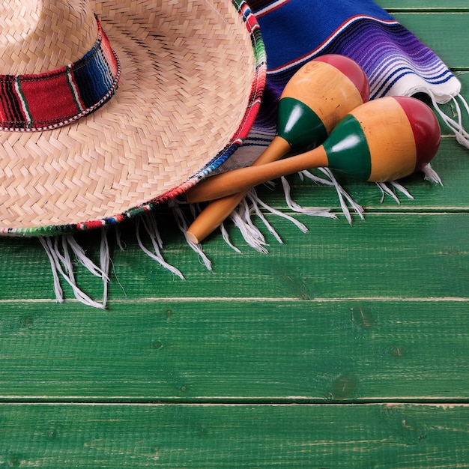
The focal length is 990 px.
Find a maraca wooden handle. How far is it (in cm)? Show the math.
Position in the image: (253, 175)
Opposite edges: (186, 196), (325, 154)
Apparent size = √((325 - 186)² + (196 - 154)²) = 145 px
Real size ≈ 13.6 cm
Distance from the camera = focal length · real size / apparent size = 990 · 13.6 / 145 = 92.9 cm
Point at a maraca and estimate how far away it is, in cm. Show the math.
Position in the image: (351, 148)
Opposite edges: (186, 195), (438, 126)
Apparent size = √((438 - 186)² + (195 - 126)²) = 261 px
Real size ≈ 24.5 cm
Distance from the camera = focal length · real size / apparent size = 990 · 24.5 / 261 = 92.9 cm
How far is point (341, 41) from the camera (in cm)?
107.7
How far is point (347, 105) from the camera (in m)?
0.97
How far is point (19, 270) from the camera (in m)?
0.91
